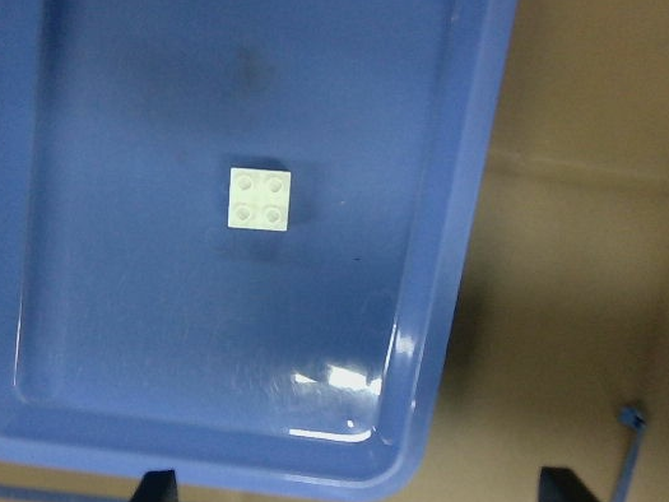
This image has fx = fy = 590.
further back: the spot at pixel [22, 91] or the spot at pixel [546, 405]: spot at pixel [546, 405]
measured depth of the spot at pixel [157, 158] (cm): 33
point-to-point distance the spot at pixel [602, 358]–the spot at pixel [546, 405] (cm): 4
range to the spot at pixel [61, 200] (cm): 33
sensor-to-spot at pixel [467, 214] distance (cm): 32
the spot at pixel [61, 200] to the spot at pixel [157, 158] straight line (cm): 6
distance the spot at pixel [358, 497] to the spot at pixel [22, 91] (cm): 29
